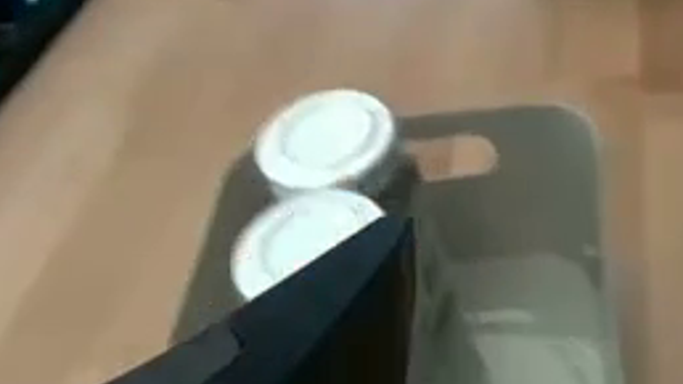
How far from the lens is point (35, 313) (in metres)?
0.43

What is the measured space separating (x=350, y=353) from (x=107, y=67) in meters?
0.51

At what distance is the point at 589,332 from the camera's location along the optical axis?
1.081 ft

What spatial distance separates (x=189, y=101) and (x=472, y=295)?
23.2 cm

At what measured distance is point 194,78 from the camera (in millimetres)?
534

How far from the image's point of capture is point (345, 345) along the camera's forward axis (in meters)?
0.08

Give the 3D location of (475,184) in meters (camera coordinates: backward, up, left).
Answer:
(-0.335, 0.003, -0.053)

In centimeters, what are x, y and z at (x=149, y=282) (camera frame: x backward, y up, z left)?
(-42.0, -4.0, 8.4)

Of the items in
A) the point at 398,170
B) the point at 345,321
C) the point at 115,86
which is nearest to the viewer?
the point at 345,321

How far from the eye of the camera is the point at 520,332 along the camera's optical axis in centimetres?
33.9

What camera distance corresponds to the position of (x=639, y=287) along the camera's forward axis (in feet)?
1.11

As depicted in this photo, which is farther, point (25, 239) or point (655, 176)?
point (25, 239)

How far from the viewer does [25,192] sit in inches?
19.53

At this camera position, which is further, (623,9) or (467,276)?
(623,9)

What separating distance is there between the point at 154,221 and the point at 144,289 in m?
0.04

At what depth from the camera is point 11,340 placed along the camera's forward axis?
419mm

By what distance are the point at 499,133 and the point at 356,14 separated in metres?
0.24

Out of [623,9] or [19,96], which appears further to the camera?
[19,96]

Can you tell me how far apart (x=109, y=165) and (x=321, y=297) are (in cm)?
42.6

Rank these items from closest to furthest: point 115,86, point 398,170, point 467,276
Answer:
point 398,170, point 467,276, point 115,86

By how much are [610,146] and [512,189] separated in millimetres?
91

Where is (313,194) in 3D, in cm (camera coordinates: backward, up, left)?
(-26.4, 0.0, 0.7)

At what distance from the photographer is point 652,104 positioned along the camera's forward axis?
1.343 ft
